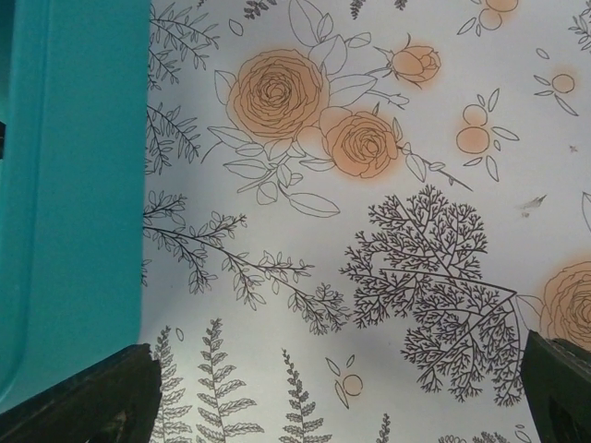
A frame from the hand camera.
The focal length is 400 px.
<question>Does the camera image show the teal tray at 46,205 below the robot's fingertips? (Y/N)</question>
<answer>N</answer>
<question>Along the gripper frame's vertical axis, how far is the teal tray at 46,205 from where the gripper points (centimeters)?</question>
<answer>3.0 centimeters up</answer>
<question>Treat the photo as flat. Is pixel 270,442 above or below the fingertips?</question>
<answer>below</answer>
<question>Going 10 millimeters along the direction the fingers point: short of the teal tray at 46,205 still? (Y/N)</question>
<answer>Y</answer>
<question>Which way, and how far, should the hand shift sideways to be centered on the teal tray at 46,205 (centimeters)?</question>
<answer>8.3 centimeters left</answer>
